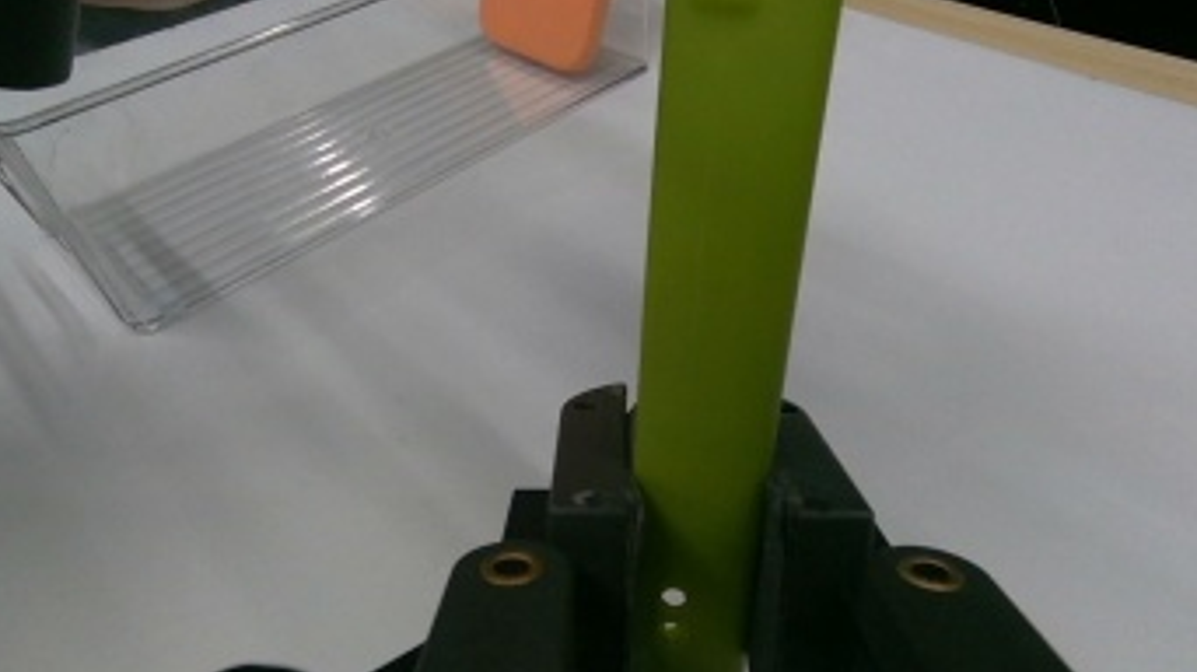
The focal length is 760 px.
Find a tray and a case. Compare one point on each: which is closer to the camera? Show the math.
Tray: pixel (243, 166), depth ≈ 31.9 cm
Case: pixel (729, 285), depth ≈ 7.3 cm
Depths: 7.3 < 31.9
Closer to the camera: case
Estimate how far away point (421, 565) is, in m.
0.185
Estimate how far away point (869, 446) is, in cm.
20.1
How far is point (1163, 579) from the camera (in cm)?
17.1
